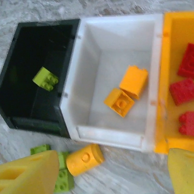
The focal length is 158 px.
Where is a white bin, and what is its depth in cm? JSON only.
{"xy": [102, 133], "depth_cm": 21.9}
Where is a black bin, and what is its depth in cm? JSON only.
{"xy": [34, 121], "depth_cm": 24.9}
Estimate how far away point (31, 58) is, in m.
0.292
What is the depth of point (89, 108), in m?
0.273
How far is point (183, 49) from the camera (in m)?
0.256
